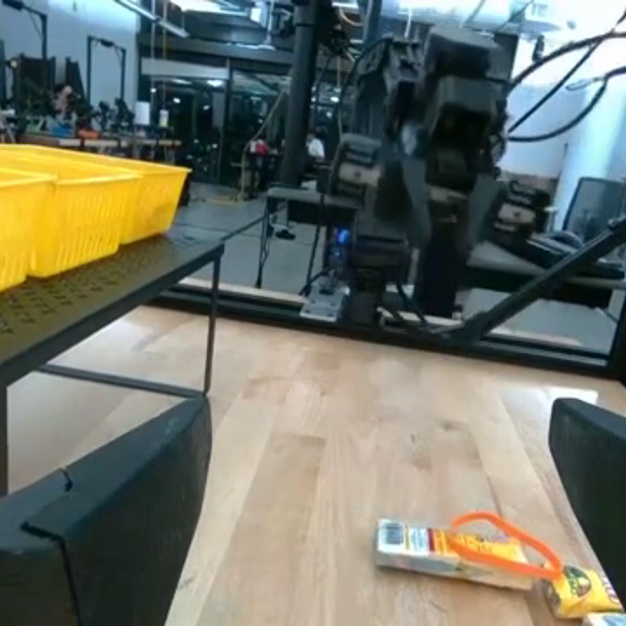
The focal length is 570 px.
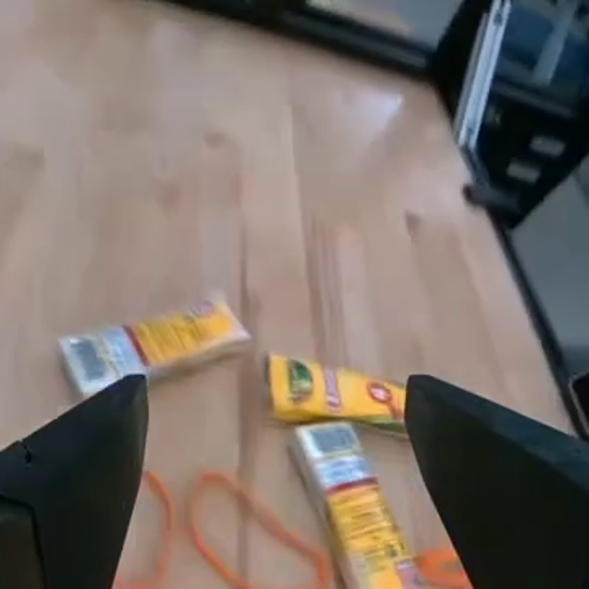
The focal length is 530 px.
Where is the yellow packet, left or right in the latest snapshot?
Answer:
Left.
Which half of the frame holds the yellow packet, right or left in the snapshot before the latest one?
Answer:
Right.
